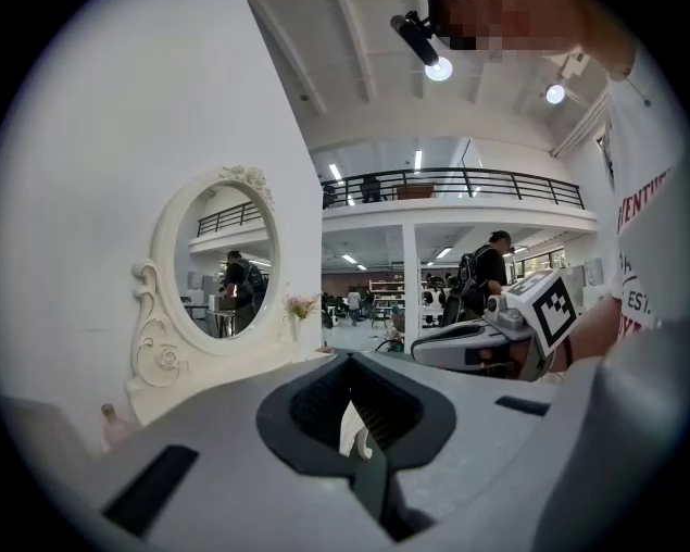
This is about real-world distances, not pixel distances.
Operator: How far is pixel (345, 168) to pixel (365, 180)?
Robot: Roughly 1.58 meters
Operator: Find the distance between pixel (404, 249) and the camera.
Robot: Roughly 2.83 meters
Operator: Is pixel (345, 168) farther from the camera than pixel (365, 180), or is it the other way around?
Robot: Pixel (345, 168)
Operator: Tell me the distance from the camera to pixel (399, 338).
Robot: Roughly 3.15 meters
